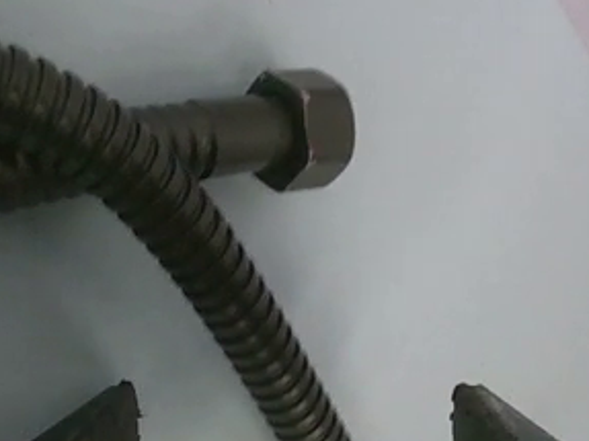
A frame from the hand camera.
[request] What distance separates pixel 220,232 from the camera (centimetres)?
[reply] 14.4cm
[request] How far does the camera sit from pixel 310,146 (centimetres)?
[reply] 16.0cm
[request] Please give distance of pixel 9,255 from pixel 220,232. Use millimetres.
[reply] 37mm
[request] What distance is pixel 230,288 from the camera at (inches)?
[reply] 5.8in
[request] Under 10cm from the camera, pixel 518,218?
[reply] no
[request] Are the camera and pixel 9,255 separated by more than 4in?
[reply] yes
